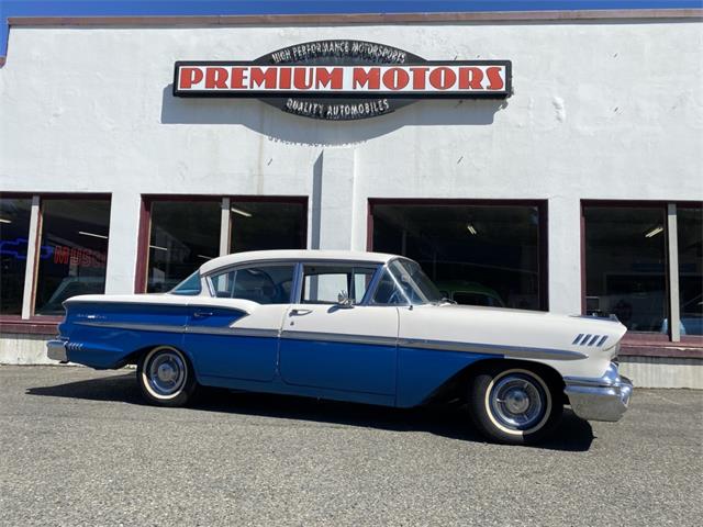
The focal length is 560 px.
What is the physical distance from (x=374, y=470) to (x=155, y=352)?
9.41ft

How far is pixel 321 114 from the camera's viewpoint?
8.80m

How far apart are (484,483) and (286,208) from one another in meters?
6.21

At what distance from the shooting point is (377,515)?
3.07m

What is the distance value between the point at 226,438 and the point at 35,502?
1543 mm

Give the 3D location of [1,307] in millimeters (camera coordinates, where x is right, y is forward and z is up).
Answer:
(-5745, 9258, -731)

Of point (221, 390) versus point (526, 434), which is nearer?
point (526, 434)

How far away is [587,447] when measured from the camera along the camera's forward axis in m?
4.54

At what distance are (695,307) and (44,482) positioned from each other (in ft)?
27.6

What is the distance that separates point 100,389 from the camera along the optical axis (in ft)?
21.5

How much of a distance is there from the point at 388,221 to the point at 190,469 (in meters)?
5.94

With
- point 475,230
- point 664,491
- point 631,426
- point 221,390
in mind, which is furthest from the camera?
point 475,230

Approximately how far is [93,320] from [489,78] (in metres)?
6.37

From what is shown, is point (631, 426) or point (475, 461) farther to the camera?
point (631, 426)

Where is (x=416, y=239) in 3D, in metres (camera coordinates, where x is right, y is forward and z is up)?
(1.11, 9.55, 0.40)

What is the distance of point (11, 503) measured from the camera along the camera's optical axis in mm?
3113

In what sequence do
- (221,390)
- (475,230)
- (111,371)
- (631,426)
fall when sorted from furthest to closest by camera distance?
1. (475,230)
2. (111,371)
3. (221,390)
4. (631,426)

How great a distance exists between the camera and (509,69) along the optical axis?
8.40 metres

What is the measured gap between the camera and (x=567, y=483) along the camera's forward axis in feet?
12.0

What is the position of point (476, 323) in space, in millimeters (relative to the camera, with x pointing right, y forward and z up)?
(1046, 4730, -502)

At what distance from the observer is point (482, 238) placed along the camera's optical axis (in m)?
9.82

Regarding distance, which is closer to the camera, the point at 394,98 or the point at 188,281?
the point at 188,281

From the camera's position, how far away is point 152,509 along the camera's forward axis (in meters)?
3.06
